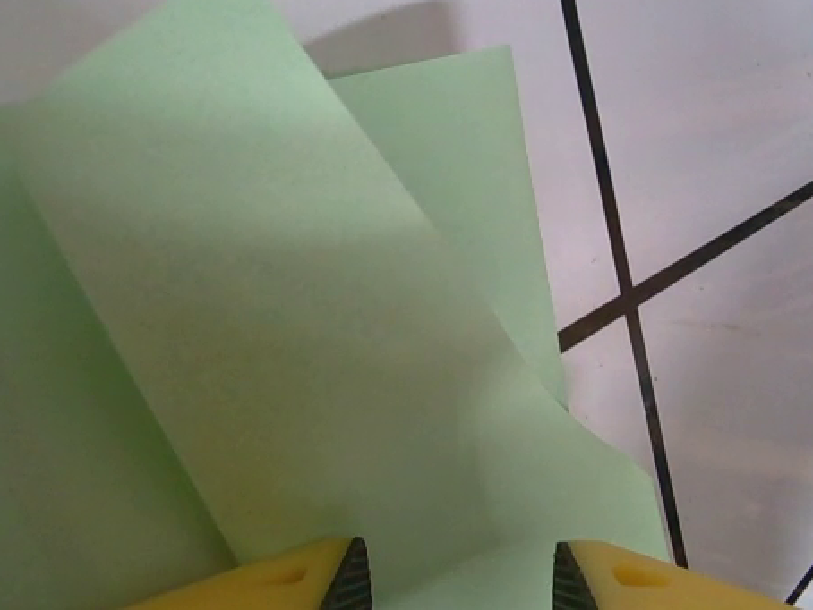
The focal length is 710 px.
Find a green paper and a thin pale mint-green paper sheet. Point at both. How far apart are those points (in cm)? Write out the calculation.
Green paper: at (439, 117), depth ≈ 10.4 cm
Thin pale mint-green paper sheet: at (316, 355), depth ≈ 8.7 cm
Gap across the image ≈ 3.7 cm
Depth gap = 10.4 - 8.7 = 1.7 cm
Distance = sqrt(gap across the image^2 + depth gap^2) = sqrt(3.7^2 + 1.7^2) = 4.1 cm
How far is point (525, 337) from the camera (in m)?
0.118
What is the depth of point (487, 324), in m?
0.102
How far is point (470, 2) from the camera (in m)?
0.107
